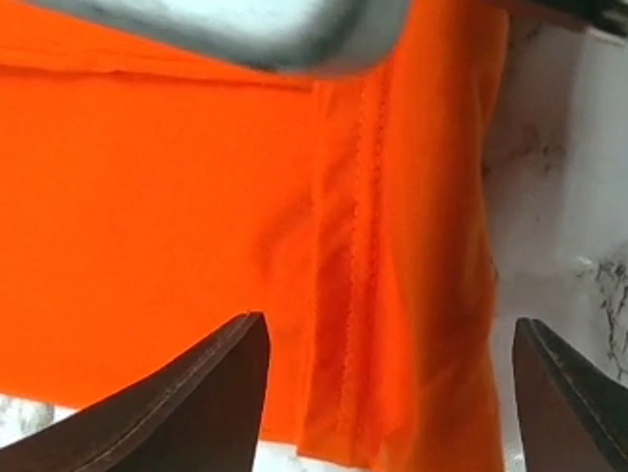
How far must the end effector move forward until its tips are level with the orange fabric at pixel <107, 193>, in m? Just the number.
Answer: 0.097
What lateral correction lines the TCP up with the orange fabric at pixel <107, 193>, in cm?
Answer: left: 10.0
